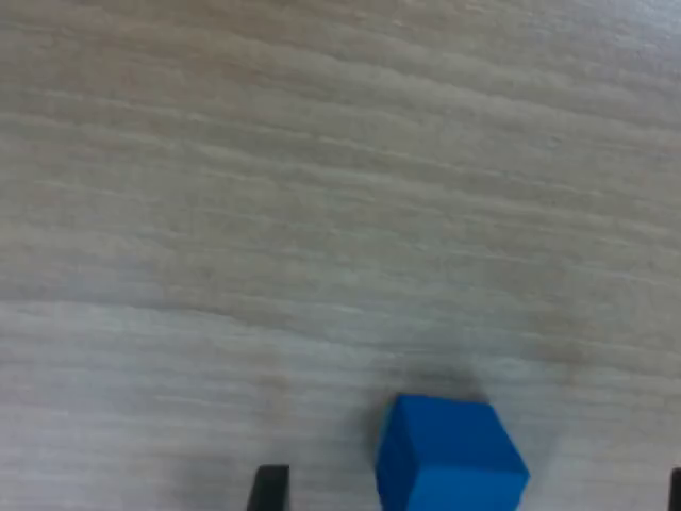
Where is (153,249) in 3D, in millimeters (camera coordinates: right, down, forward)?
(-39, -2, 137)

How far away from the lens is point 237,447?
6.34 inches

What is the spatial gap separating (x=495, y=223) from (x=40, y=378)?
10.7cm

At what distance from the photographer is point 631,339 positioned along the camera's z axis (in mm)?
161

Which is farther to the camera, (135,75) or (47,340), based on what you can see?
(47,340)

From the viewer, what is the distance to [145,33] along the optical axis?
120 millimetres

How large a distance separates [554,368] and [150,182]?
10.5cm

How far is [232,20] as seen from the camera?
0.121 metres

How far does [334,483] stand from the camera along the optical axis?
0.555 ft

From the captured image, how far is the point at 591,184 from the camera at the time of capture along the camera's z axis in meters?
0.143

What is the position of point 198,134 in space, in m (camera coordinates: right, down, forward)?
(-0.028, -0.024, 0.129)

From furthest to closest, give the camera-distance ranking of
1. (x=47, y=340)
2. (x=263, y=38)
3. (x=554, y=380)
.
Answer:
(x=554, y=380), (x=47, y=340), (x=263, y=38)

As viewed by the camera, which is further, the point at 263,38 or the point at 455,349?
the point at 455,349

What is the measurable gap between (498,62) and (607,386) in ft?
0.289

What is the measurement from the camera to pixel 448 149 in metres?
0.136

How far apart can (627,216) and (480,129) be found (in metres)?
0.041

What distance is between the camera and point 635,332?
0.526ft

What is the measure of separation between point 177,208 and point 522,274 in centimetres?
7.9

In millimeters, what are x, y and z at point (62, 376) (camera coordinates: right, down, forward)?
(-62, 27, 147)

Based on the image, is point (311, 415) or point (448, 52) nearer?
point (448, 52)

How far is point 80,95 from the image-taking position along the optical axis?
0.405 ft

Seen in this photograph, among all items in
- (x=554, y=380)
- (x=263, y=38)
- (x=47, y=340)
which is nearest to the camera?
(x=263, y=38)

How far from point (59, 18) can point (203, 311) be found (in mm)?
64
